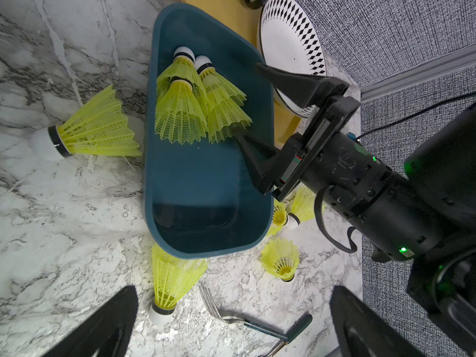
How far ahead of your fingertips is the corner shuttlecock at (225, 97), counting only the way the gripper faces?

19cm

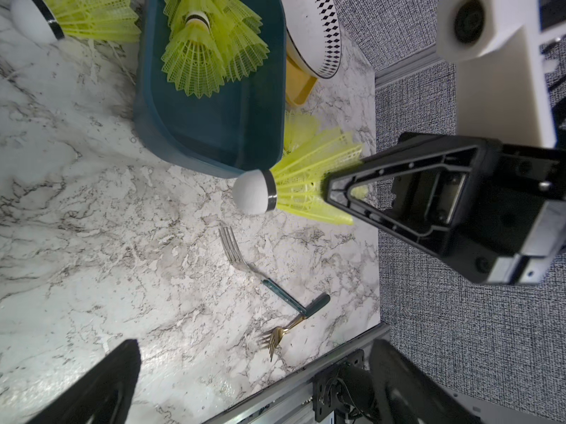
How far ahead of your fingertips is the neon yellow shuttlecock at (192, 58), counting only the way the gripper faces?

21cm

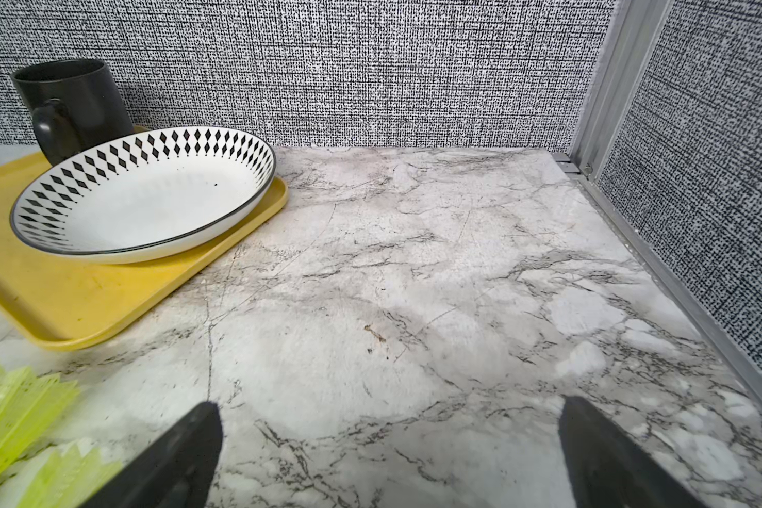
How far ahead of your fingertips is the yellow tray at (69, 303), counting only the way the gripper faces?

14cm

